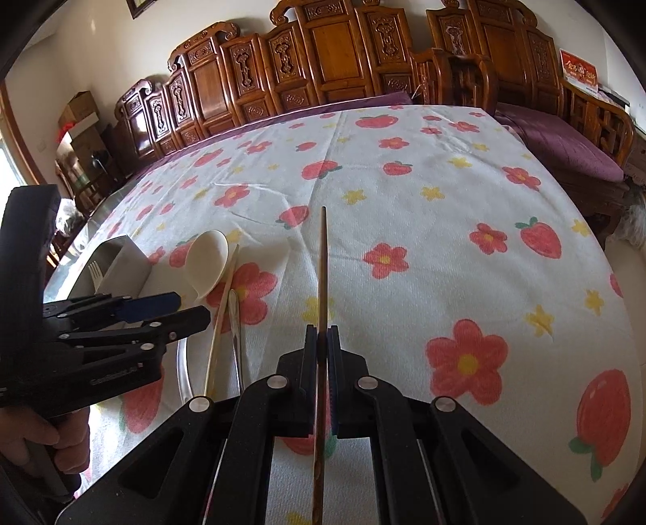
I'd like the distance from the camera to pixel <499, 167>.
23.2cm
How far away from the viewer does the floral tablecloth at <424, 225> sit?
20.2cm
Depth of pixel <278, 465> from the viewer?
11.3cm
